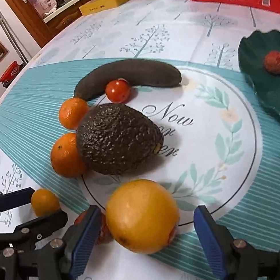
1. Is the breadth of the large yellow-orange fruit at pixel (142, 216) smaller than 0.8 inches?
Nope
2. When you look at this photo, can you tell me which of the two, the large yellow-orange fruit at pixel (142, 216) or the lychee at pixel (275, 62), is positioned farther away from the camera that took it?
lychee
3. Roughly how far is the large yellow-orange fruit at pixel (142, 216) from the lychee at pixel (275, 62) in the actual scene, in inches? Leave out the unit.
9
